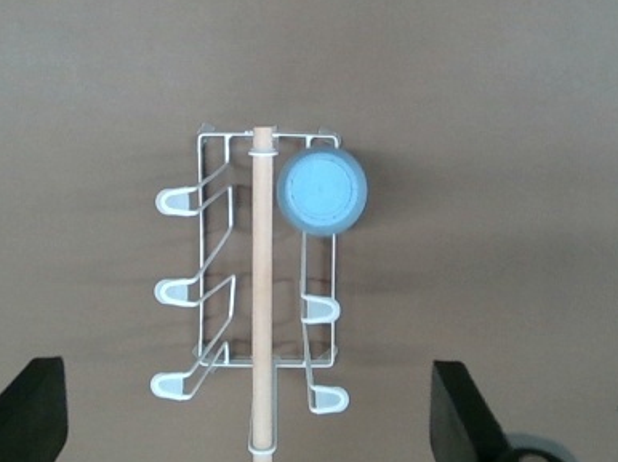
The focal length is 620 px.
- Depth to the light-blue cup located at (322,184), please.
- 44.3 cm from the camera.
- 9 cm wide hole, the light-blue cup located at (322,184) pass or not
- yes
